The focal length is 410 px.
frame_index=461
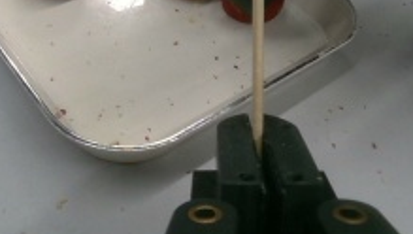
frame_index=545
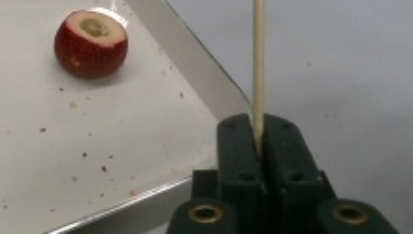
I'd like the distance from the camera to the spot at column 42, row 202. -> 0.141m.
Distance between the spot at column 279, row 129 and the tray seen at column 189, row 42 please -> 0.122m.
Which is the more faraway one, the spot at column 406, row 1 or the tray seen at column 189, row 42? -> The spot at column 406, row 1.
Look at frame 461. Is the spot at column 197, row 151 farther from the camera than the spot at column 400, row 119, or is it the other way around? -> The spot at column 400, row 119.
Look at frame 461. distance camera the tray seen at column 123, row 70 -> 0.169m.
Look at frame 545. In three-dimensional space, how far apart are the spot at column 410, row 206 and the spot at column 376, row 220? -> 0.155m.
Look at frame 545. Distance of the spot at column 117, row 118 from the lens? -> 0.176m.
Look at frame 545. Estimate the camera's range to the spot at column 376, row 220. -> 0.067m.
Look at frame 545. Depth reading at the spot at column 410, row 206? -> 0.201m.
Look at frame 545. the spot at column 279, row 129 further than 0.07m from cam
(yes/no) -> Yes.
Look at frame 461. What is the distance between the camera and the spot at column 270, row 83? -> 0.160m.
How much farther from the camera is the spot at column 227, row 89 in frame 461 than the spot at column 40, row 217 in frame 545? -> 0.034m.
